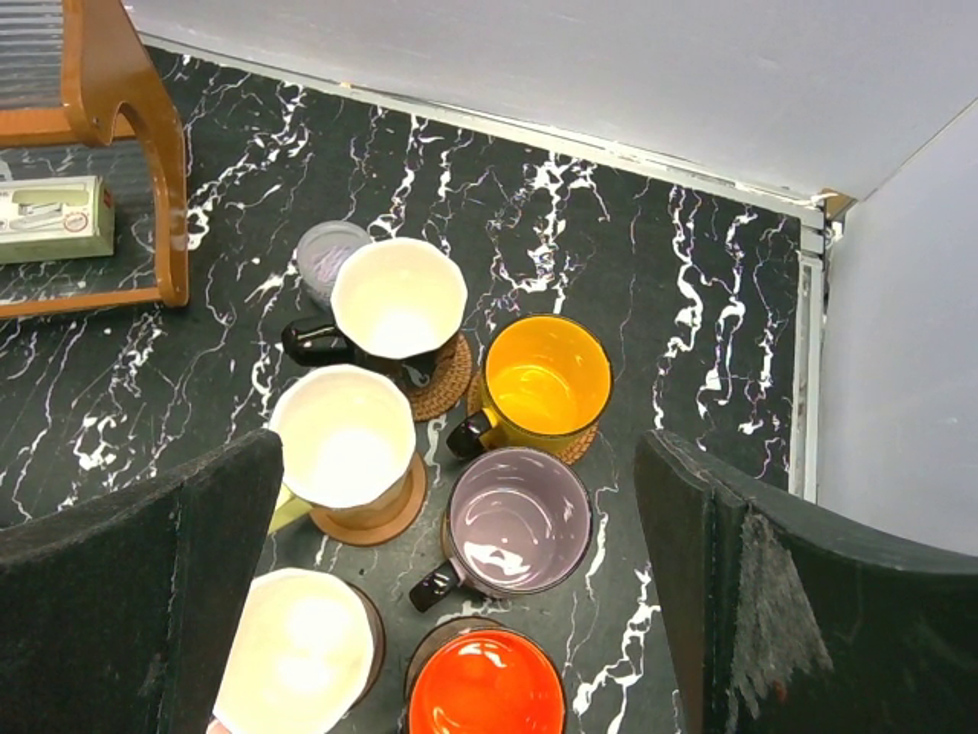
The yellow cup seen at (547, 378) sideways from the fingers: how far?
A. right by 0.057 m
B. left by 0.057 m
A
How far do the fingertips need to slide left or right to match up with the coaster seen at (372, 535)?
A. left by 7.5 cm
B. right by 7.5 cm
A
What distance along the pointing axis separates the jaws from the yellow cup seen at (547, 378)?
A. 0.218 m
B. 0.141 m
A
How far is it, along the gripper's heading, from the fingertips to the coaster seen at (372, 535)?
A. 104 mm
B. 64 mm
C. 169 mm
A
